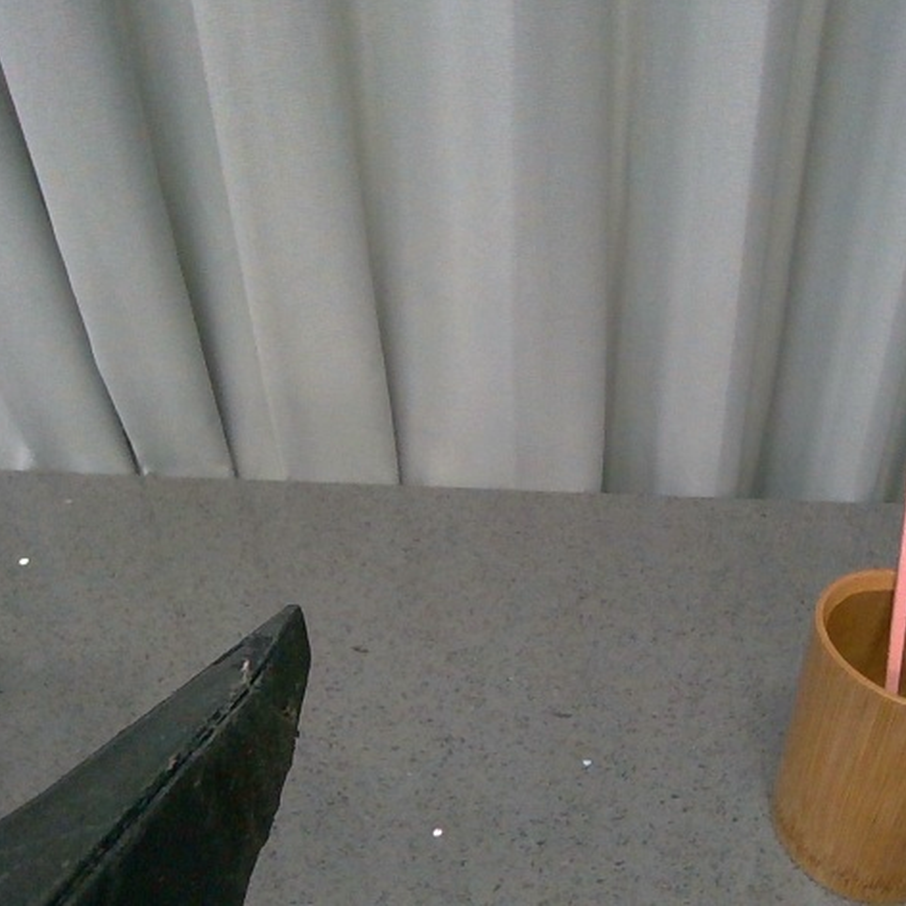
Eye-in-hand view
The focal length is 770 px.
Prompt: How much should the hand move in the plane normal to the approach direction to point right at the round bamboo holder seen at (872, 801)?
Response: 0.126m right, 0.210m down

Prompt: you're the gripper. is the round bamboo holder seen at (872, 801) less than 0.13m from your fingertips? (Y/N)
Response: N

